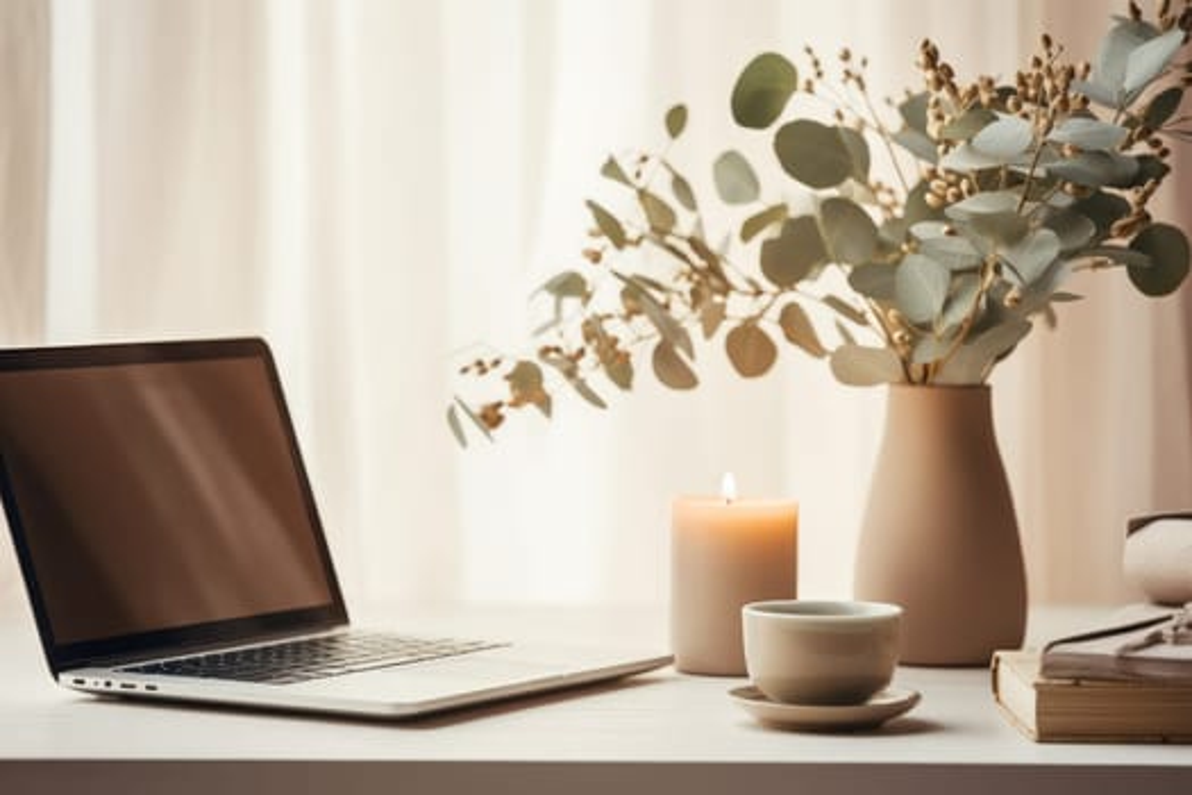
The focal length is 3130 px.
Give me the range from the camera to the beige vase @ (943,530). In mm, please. Looks like 2035 millimeters.
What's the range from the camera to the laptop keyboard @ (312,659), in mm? I'd estimate 1949 millimeters.
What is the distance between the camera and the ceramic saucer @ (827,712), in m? It's roughly 1.774 meters from the lens.
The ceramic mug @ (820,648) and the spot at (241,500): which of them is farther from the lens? Looks like the spot at (241,500).
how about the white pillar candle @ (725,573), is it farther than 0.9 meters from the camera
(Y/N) Y
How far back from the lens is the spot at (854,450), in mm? Roughly 2641 millimeters.
